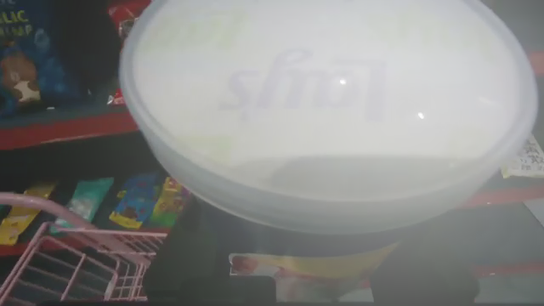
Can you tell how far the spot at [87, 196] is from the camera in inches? 36.1 inches.
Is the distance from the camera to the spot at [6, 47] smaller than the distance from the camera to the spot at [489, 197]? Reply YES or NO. YES
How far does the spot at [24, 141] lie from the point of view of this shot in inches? It's about 22.0 inches away.
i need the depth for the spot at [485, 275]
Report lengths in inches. Roughly 39.4 inches.
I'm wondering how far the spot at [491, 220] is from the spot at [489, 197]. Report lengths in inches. About 18.4 inches, straight-line.
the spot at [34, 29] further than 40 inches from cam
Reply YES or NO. NO
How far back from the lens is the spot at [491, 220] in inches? 43.6 inches, roughly.
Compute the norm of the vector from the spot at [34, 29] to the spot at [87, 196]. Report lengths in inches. My estimate is 21.9 inches.
